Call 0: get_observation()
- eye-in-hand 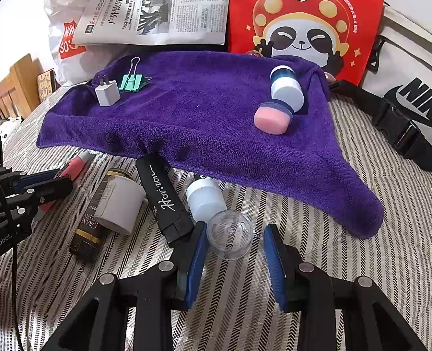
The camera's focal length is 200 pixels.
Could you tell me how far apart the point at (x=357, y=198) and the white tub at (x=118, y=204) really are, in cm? 15.3 cm
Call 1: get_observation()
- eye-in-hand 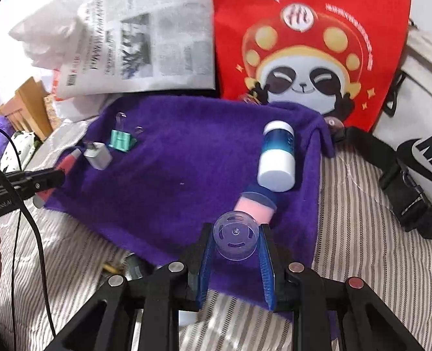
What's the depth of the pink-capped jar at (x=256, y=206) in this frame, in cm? 17.0 cm
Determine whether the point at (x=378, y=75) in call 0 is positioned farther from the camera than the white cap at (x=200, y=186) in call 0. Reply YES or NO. YES
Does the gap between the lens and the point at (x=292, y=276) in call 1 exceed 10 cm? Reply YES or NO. NO
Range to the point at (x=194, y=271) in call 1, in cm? 7.5 cm
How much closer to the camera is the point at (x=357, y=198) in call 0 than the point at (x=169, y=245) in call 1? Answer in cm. 6.9 cm
